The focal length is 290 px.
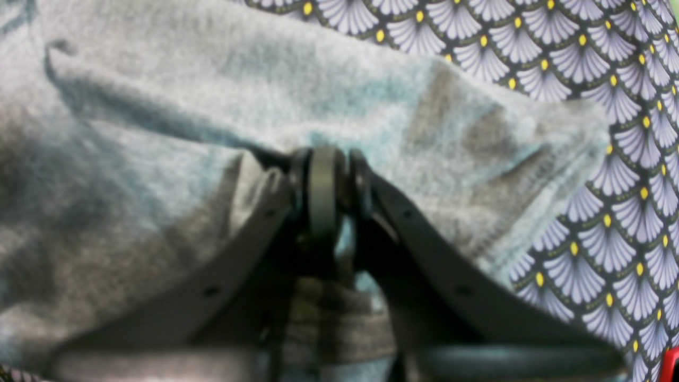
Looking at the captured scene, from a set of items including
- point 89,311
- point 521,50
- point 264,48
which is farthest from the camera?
point 521,50

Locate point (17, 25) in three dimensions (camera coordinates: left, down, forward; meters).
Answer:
(0.135, -0.070, 0.118)

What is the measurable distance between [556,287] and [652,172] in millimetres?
91

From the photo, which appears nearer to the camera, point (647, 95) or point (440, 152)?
point (440, 152)

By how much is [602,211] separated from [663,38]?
12.8 centimetres

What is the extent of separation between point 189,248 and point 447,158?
104 mm

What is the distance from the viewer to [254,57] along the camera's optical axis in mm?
120

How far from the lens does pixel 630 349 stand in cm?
14.1

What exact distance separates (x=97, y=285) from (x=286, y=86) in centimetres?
9.5

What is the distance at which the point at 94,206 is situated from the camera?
0.314 ft

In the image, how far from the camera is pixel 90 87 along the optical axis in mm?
102

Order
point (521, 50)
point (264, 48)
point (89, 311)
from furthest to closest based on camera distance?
1. point (521, 50)
2. point (264, 48)
3. point (89, 311)

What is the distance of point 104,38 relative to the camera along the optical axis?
0.413 feet

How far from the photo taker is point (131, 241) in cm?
9.7

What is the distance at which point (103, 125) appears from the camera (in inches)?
4.03

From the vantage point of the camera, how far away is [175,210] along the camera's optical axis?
10.0 centimetres

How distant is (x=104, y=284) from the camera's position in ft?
0.310

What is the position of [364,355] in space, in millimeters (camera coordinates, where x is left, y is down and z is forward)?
(-8, 55, 99)

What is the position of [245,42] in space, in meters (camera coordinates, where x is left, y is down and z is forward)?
(0.040, -0.064, 0.123)

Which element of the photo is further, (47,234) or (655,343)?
(655,343)

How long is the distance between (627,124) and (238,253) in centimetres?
21.5

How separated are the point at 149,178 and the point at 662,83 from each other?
0.275 metres

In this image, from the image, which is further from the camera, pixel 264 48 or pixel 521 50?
pixel 521 50
